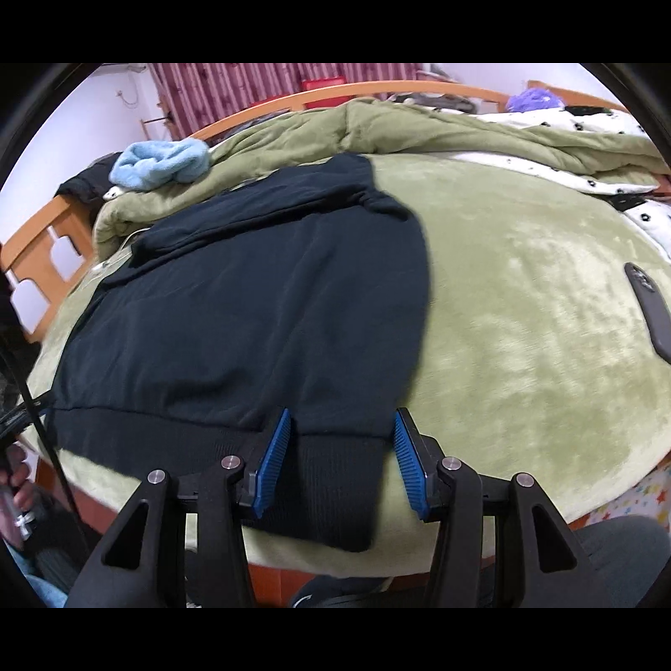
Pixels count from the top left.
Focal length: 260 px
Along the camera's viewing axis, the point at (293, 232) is twenty-six centimetres out.
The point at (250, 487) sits seven centimetres from the camera.
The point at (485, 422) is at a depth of eleven centimetres.
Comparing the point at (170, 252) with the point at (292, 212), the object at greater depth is the point at (170, 252).
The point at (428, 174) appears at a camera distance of thirty-five centimetres.
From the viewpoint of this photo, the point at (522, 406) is eleven centimetres away.
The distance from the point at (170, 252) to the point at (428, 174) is forty-five centimetres.
